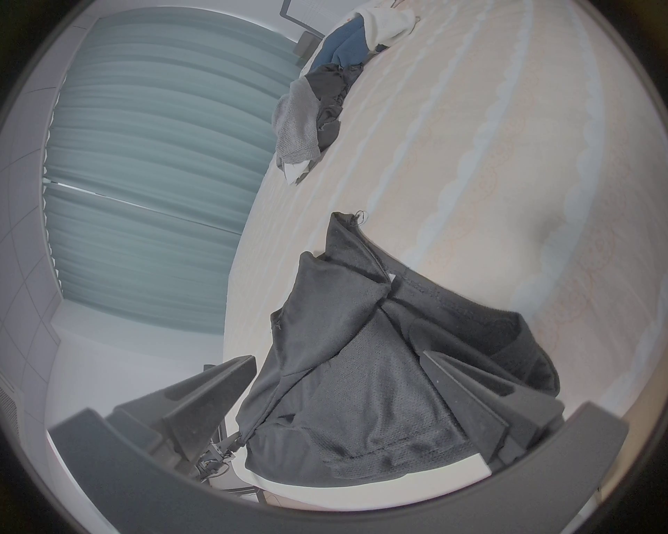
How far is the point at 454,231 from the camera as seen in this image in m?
0.102

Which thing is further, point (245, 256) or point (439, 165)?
point (245, 256)

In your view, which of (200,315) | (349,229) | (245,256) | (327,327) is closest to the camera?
(327,327)

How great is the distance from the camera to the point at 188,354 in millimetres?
1773

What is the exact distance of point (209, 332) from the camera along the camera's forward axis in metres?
2.175

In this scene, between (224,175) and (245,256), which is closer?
(245,256)

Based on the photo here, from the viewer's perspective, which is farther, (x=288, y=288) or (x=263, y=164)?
(x=263, y=164)

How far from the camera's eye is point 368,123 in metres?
0.210

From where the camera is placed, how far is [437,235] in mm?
112

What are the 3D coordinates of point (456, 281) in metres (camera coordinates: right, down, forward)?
(0.074, 0.009, 0.096)

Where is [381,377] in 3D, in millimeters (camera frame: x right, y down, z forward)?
(31, 71, 104)

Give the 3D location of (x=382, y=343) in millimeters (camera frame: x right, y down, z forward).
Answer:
(33, 51, 112)

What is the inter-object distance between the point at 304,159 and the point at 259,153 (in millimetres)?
1300

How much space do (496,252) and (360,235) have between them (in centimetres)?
11.6

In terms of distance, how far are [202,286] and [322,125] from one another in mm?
2120

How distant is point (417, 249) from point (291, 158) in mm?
303

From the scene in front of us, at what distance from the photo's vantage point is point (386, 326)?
4.61 inches

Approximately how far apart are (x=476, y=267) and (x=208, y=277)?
2172 mm

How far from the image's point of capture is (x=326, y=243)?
0.200 metres

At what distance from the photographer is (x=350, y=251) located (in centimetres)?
17.2

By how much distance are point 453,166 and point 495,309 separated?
103 millimetres

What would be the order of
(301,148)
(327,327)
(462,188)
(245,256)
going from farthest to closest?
(245,256), (301,148), (327,327), (462,188)

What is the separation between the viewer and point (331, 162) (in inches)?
10.69
